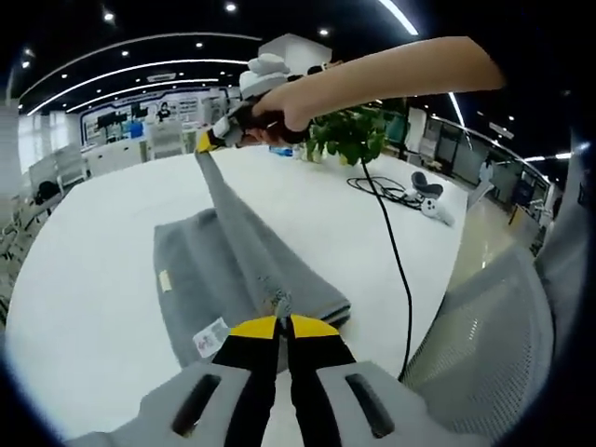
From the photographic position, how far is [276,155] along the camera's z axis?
3.210ft

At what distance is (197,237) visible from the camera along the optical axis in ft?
1.121

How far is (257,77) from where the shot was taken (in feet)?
0.704

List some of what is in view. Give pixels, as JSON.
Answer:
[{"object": "bench", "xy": [84, 307]}]

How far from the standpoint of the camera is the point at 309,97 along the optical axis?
184 mm

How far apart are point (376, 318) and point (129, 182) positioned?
0.859 meters

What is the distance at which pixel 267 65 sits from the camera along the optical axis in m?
0.204

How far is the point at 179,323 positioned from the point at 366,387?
23.1 cm

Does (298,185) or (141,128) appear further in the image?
(141,128)

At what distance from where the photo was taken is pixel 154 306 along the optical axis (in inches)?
7.99

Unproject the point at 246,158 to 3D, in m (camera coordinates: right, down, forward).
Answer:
(-0.213, -0.317, 0.873)

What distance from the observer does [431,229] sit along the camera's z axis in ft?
1.563

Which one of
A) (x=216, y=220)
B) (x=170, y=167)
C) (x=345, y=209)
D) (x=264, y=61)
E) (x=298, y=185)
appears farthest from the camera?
(x=170, y=167)

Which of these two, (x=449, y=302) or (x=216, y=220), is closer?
(x=449, y=302)

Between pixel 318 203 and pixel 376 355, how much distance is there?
400 mm

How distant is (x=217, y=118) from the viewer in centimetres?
293.0

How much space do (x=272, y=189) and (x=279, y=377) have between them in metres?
0.489

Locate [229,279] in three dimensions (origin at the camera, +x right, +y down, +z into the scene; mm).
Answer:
(-90, 77, 270)
